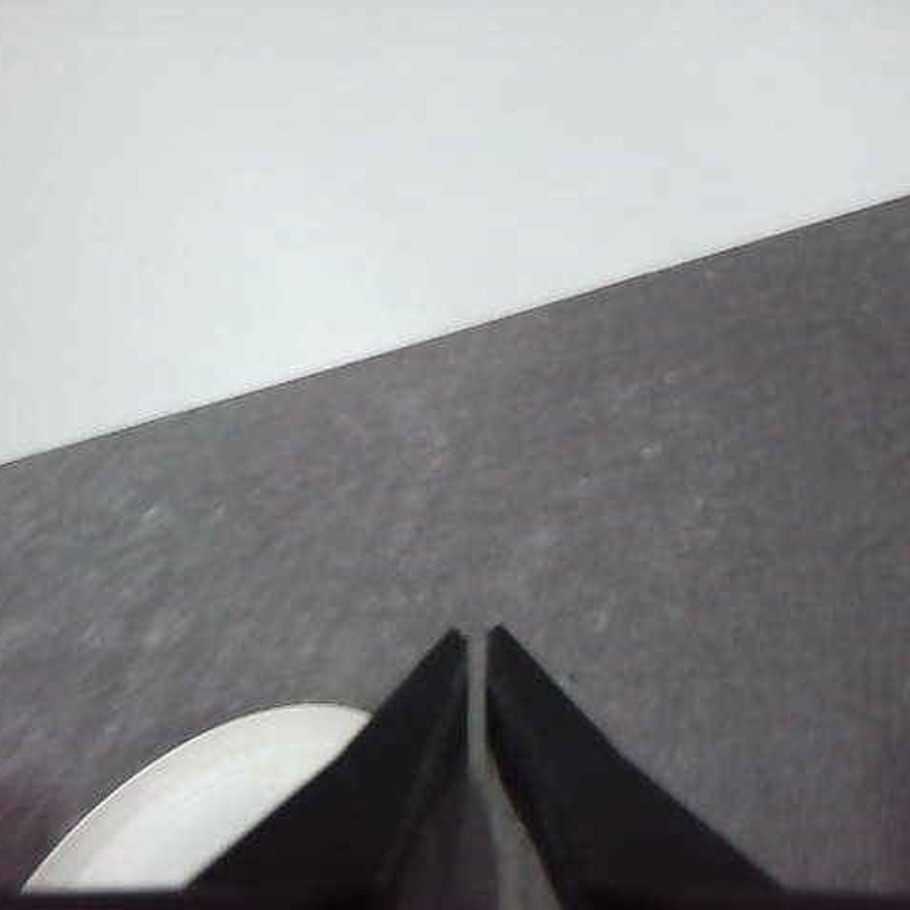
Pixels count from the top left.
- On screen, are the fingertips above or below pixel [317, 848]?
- Above.
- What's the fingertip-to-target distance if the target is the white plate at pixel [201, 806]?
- 317 millimeters.
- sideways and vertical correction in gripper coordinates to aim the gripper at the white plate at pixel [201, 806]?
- 122 millimeters to the left; 216 millimeters down.
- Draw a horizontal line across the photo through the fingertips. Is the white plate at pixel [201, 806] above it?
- No.
